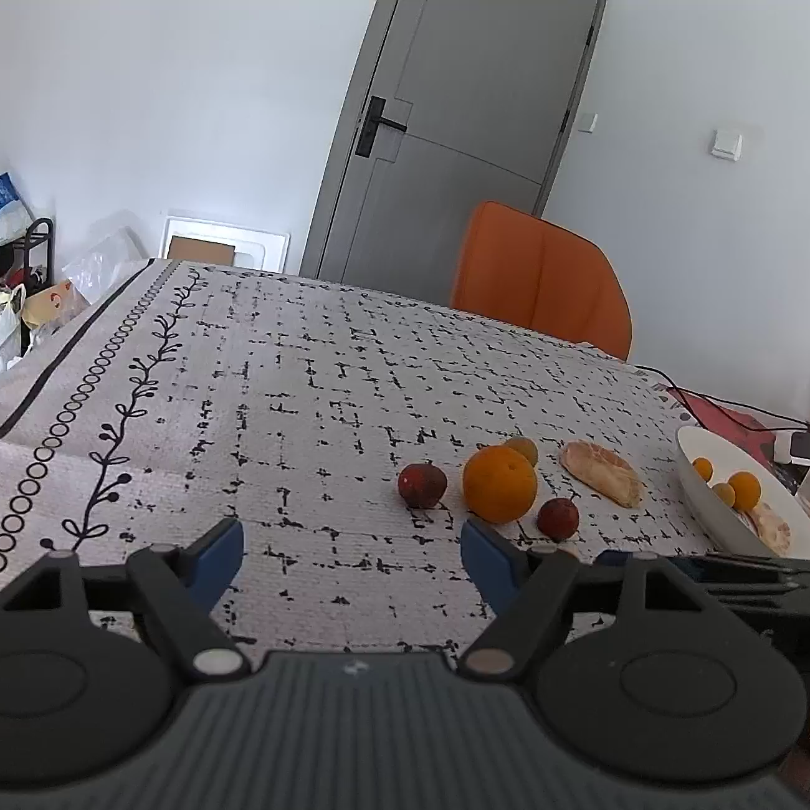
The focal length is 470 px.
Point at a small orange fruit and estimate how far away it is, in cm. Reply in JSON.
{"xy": [499, 476], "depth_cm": 22.9}
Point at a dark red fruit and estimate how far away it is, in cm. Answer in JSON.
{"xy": [422, 485], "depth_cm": 22.6}
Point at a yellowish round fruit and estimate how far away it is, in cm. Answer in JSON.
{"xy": [744, 485], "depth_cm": 31.5}
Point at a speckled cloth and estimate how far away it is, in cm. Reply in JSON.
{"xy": [197, 397], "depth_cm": 25.9}
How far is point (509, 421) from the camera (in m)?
0.341
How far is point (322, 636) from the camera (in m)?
0.158
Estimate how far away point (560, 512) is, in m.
0.237
